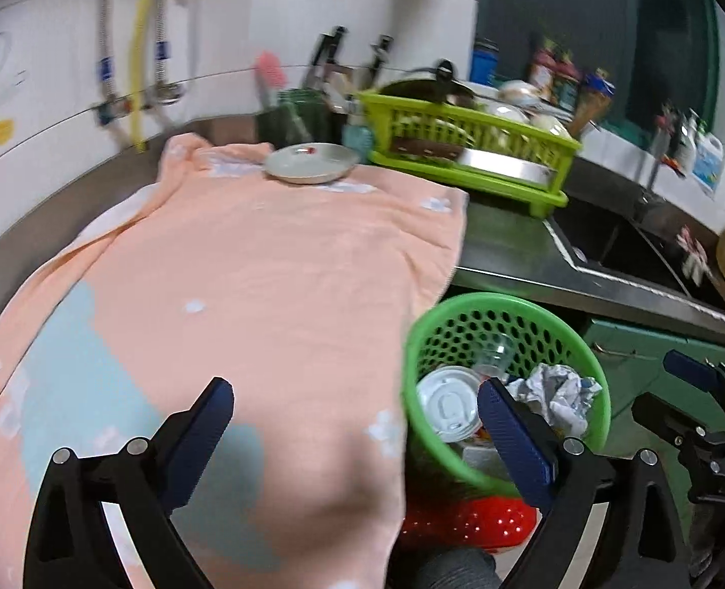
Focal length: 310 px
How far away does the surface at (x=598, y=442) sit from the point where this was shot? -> The distance between the lens and the surface at (x=598, y=442) is 23.7 cm.
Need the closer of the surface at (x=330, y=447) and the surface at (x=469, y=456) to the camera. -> When the surface at (x=330, y=447) and the surface at (x=469, y=456) are compared by distance to the camera, the closer is the surface at (x=330, y=447).
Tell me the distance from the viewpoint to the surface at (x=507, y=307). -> Along the camera's viewing axis, the surface at (x=507, y=307) is 39.8 cm out.
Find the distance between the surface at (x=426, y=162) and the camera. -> The camera is separated from the surface at (x=426, y=162) by 51.2 cm.
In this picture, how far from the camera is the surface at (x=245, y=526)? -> Along the camera's viewing axis, the surface at (x=245, y=526) is 15.1 cm out.
